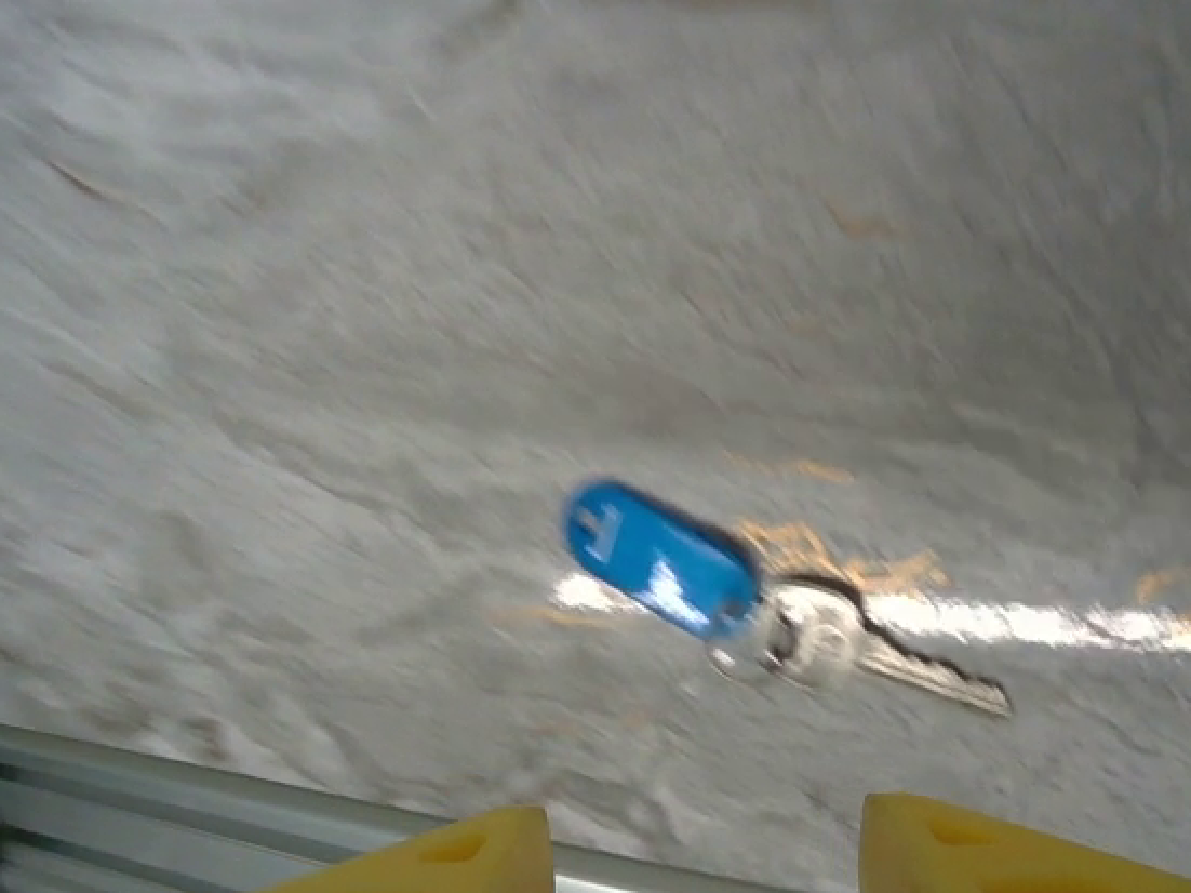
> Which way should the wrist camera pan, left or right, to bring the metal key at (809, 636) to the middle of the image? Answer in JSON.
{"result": "right"}
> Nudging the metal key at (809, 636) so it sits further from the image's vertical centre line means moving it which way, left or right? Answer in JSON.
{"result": "right"}
